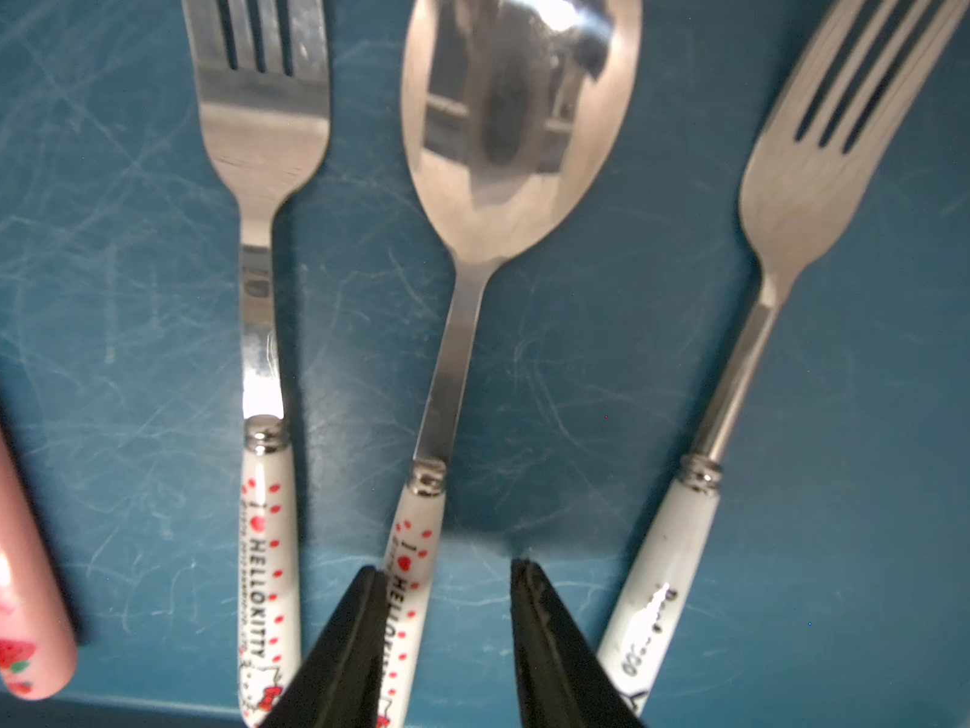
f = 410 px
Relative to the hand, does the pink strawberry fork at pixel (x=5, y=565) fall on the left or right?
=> Going by the photo, left.
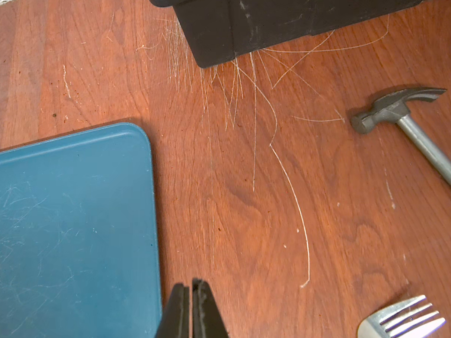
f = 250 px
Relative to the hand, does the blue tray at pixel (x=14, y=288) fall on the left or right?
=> Going by the photo, left.
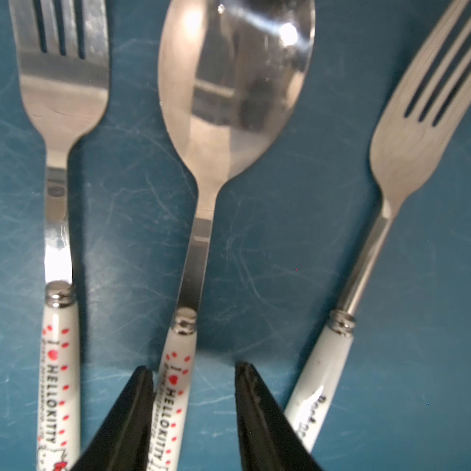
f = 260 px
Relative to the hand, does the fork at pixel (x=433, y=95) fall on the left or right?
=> Going by the photo, right.
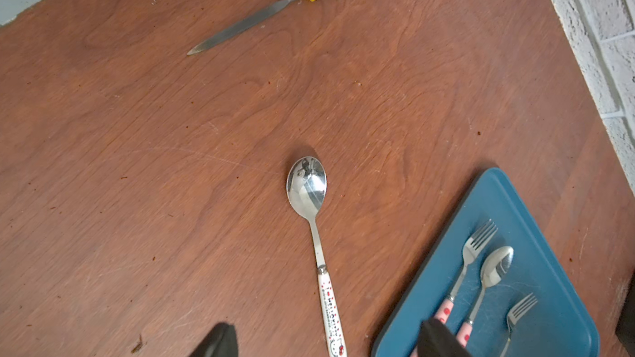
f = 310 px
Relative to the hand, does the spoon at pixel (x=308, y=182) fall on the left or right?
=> Going by the photo, left.
